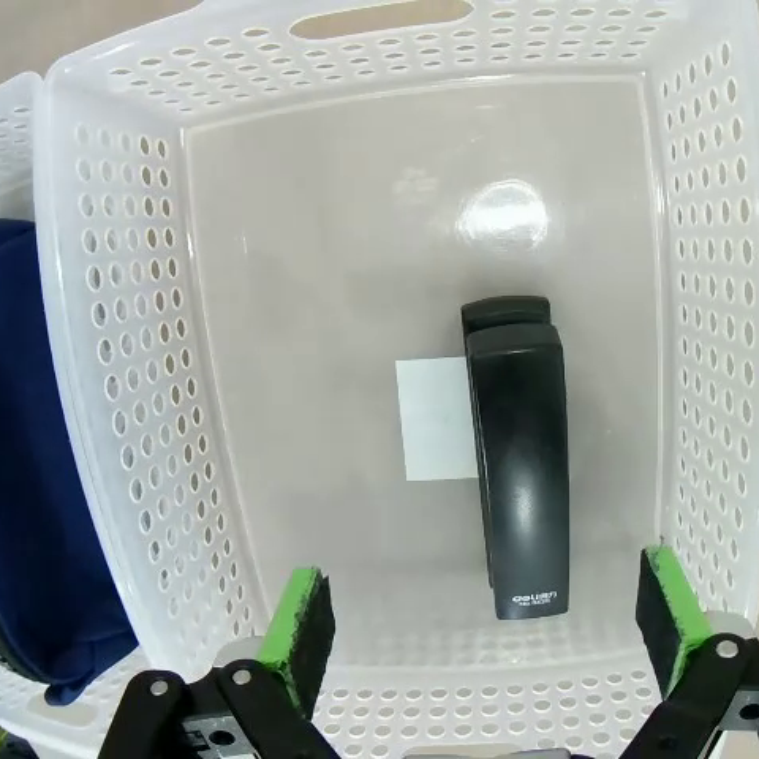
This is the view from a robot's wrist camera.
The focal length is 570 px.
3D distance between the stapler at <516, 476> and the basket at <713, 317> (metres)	0.088
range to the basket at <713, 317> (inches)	7.2
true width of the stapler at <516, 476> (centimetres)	2.9
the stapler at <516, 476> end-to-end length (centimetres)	11.9
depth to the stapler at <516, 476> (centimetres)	18.4
